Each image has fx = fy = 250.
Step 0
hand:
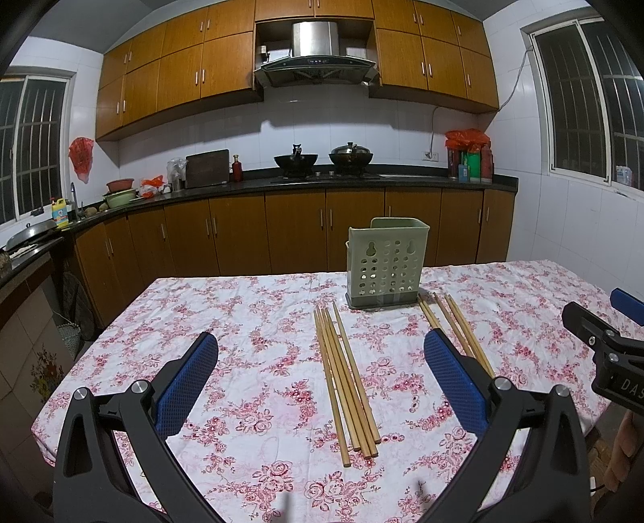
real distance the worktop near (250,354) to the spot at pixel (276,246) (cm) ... 132
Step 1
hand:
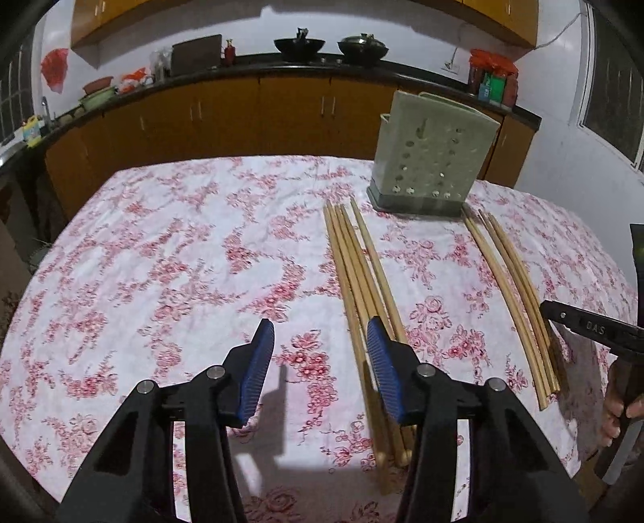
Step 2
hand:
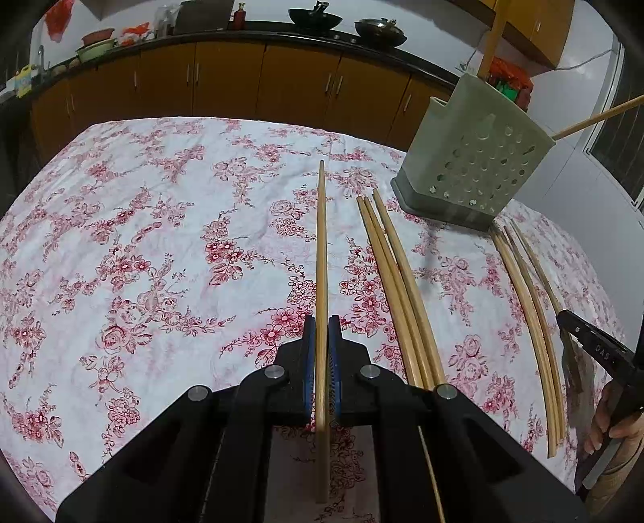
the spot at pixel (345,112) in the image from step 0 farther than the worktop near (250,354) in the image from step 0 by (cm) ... 149
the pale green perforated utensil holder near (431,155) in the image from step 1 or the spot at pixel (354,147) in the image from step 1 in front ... pale green perforated utensil holder near (431,155) in the image from step 1
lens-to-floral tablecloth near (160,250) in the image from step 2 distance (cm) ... 14
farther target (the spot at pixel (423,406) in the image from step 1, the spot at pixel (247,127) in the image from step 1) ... spot at pixel (247,127) in the image from step 1
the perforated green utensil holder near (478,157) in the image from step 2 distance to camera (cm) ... 17
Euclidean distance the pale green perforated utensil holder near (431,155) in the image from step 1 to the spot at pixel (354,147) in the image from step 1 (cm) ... 126
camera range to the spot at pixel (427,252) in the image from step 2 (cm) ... 20
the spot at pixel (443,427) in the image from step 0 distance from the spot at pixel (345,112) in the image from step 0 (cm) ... 215
